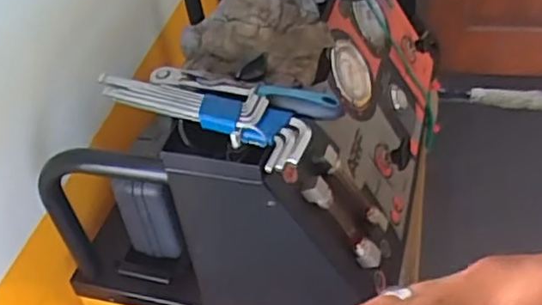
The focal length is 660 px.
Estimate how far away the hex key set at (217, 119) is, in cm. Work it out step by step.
Edge pixels: (104, 76), (290, 162)
True size: about 18.5 cm
Size in pixels = sqrt((290 - 104)^2 + (162 - 76)^2) = 205 px
Distance from the camera = focal length * true size / size in pixels = 660 * 18.5 / 205 = 59.6 cm
